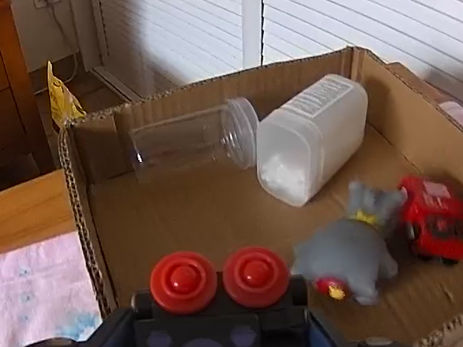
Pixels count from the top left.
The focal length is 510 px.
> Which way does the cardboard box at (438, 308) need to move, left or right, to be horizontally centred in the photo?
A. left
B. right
A
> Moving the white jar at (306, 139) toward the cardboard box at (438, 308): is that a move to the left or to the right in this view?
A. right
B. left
A
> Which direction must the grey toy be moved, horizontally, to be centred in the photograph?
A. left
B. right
A
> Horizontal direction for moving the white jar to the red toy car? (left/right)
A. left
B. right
B
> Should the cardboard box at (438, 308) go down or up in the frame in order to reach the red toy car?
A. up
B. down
A
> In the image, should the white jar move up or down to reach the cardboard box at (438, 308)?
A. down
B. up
A
